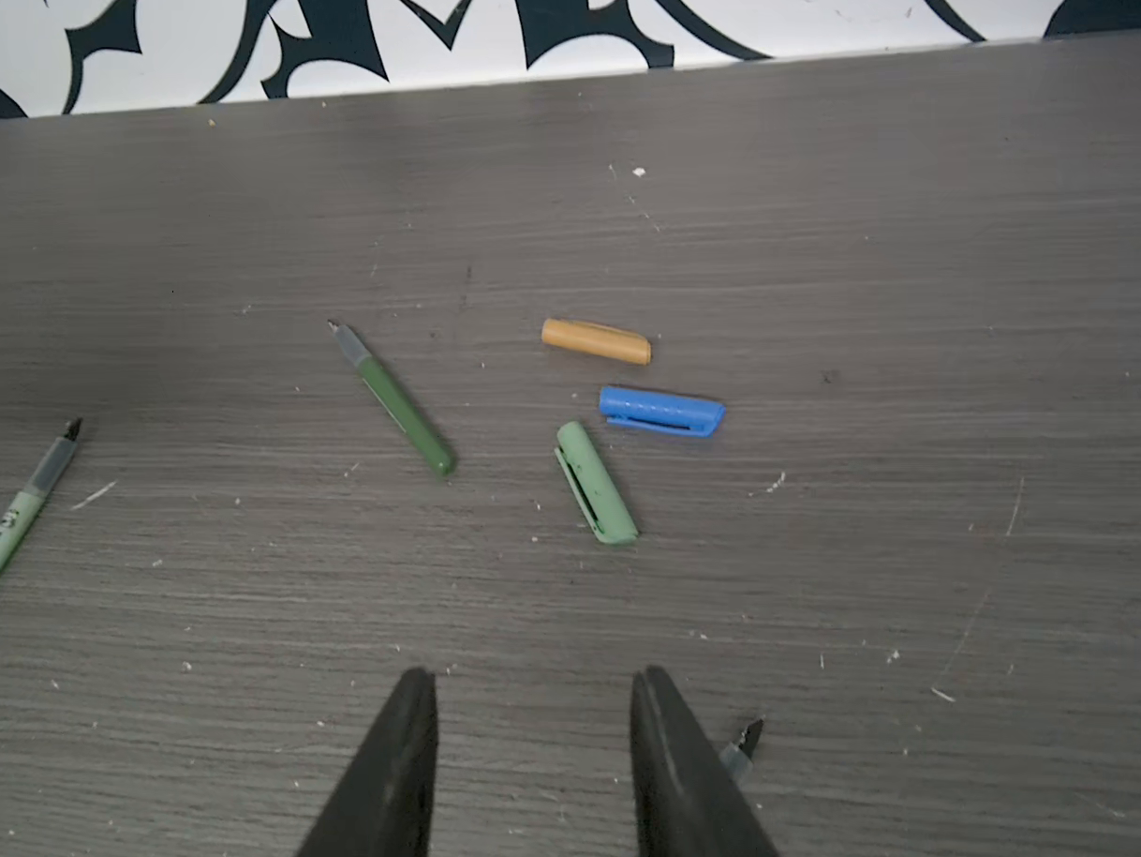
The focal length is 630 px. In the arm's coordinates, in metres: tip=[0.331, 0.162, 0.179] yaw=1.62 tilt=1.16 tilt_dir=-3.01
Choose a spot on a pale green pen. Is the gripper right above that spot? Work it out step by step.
Pale green pen: at (7, 536)
Where the gripper would land: (622, 810)
Offset right in the picture ≈ -0.297 m
Offset up in the picture ≈ 0.112 m
Picture right, in the arm's axes = (cos(yaw), sin(yaw)) = (cos(1.62), sin(1.62)) = (-0.049, 0.999)
Picture up, in the arm's axes = (-sin(yaw), cos(yaw)) = (-0.999, -0.049)
Move = offset right × picture right + offset up × picture up = -0.297 × (-0.049, 0.999) + 0.112 × (-0.999, -0.049) = (-0.097, -0.302) m
Goal = tip + move = (0.331, 0.162) + (-0.097, -0.302) = (0.234, -0.140) m
Distance to move = √((-0.097)² + (-0.302)²) = 0.317 m
Lined up (within 0.02 m)? 0.317 ≥ 0.02, so no
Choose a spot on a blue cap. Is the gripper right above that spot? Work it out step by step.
Blue cap: at (656, 412)
Where the gripper would land: (622, 810)
Offset right in the picture ≈ 0.030 m
Offset up in the picture ≈ 0.144 m
Picture right, in the arm's axes = (cos(yaw), sin(yaw)) = (cos(1.62), sin(1.62)) = (-0.049, 0.999)
Picture up, in the arm's axes = (-sin(yaw), cos(yaw)) = (-0.999, -0.049)
Move = offset right × picture right + offset up × picture up = 0.030 × (-0.049, 0.999) + 0.144 × (-0.999, -0.049) = (-0.145, 0.023) m
Goal = tip + move = (0.331, 0.162) + (-0.145, 0.023) = (0.186, 0.185) m
Distance to move = √((-0.145)² + 0.023²) = 0.147 m
Lined up (within 0.02 m)? 0.147 ≥ 0.02, so no
